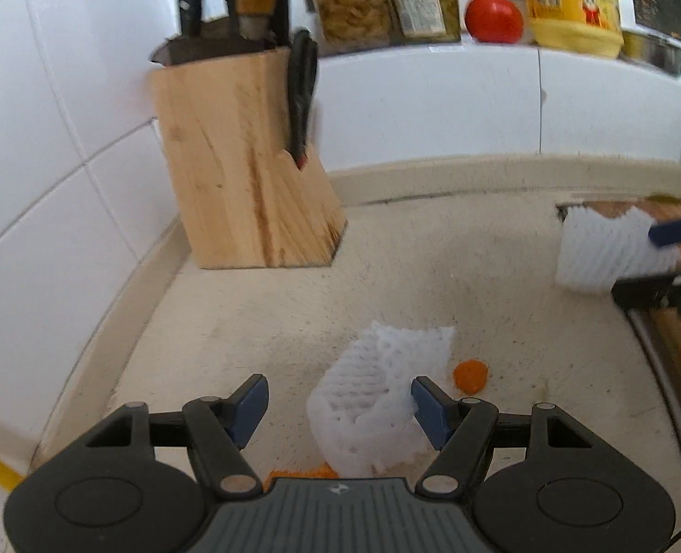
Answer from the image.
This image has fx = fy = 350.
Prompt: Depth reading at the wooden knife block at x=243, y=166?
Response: Looks like 26 centimeters.

